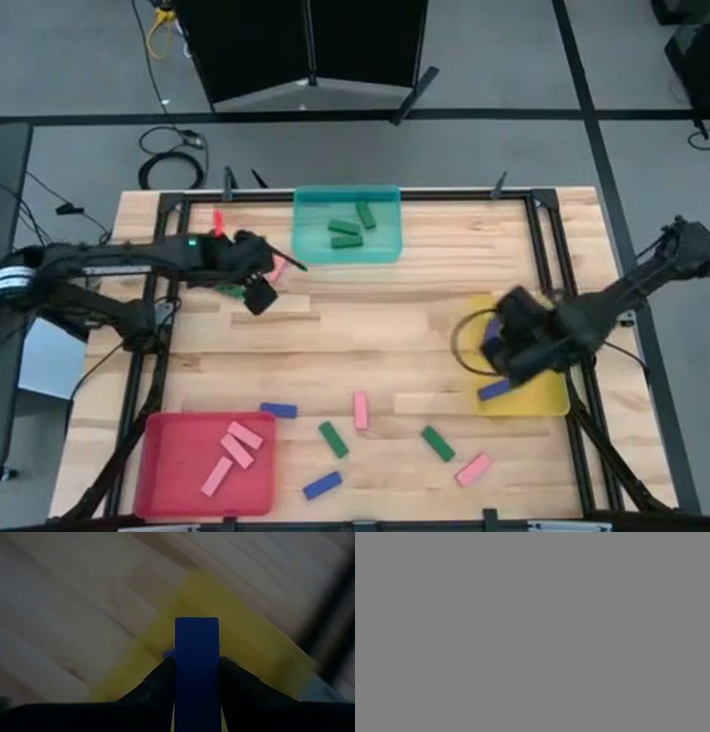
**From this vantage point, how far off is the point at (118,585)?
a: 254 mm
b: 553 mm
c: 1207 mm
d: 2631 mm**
a: 254 mm

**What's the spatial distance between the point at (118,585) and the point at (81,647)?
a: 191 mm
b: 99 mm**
b: 99 mm

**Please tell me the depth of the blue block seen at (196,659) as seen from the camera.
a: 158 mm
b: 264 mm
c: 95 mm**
c: 95 mm

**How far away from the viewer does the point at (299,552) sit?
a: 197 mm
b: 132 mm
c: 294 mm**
c: 294 mm

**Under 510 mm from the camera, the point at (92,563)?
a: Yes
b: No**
a: Yes

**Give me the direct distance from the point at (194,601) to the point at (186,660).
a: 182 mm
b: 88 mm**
a: 182 mm

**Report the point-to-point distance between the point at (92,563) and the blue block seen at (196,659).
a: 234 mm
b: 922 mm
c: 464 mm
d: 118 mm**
a: 234 mm

